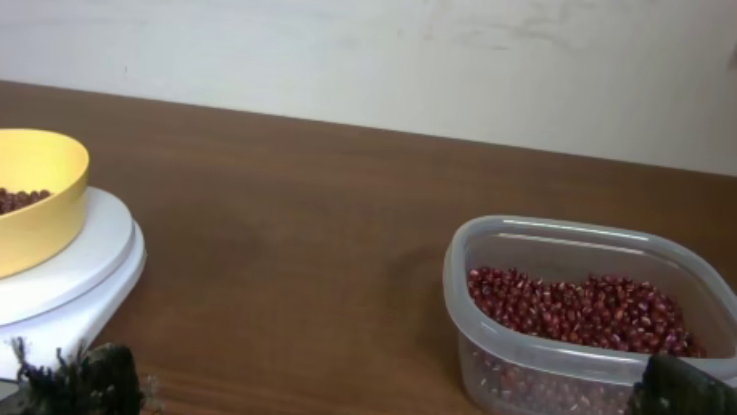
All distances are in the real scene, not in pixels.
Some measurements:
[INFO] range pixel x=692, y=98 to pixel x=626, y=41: 0.107 meters.
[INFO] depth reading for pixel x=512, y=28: 0.555 meters.
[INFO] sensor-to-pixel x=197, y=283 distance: 0.371 meters.
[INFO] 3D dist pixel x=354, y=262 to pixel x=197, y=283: 0.114 meters.
